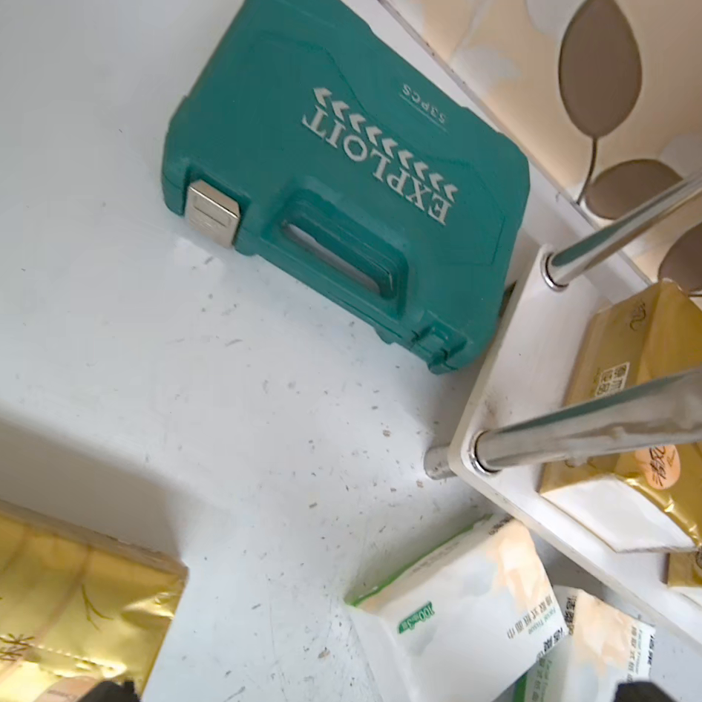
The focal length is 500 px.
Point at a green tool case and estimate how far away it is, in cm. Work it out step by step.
Pixel: (327, 165)
Opposite edges: (203, 70), (510, 257)
Size in pixels = √((510 − 203)² + (257 − 70)²) = 359 px
True size ≈ 23.6 cm
Distance = focal length × true size / size in pixels = 500 × 23.6 / 359 = 32.9 cm
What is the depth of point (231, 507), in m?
0.317
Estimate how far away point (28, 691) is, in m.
0.199
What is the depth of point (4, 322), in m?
0.279
